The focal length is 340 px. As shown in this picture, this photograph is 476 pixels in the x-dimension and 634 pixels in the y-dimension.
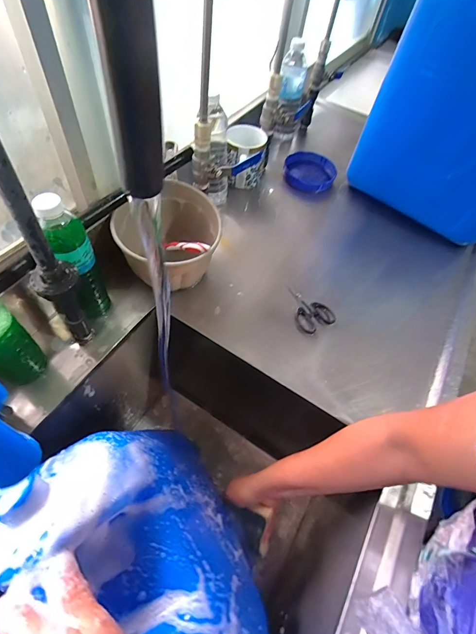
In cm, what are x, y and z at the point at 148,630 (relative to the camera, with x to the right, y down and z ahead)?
(-7.5, 26.2, 28.5)

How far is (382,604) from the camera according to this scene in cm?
27.7

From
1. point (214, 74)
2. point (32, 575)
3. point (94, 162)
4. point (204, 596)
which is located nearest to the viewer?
point (32, 575)

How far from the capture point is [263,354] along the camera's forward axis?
543 millimetres

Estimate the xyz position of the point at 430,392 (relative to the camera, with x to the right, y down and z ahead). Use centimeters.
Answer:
(30.2, 11.7, 53.6)

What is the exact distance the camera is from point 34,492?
0.274 metres

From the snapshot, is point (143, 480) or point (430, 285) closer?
point (143, 480)

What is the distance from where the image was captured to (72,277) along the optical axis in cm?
41.1

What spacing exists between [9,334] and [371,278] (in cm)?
61.5

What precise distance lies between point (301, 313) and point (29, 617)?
481mm

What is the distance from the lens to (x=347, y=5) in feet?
3.422

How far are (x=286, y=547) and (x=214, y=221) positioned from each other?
65.8 cm

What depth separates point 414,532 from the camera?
18.37 inches

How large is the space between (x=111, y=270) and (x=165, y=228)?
0.131 meters

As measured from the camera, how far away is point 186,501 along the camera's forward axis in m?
0.379

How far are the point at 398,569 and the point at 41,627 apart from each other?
40.9 cm

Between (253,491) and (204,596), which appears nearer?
(204,596)

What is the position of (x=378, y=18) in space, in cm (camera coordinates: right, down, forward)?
(66.4, -141.1, 158.0)

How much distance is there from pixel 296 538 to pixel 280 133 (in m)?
0.939

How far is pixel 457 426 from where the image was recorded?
31.2 cm

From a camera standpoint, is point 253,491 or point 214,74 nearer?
point 253,491

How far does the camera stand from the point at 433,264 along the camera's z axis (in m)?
0.699

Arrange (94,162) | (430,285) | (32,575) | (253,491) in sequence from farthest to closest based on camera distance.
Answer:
(430,285) → (94,162) → (253,491) → (32,575)
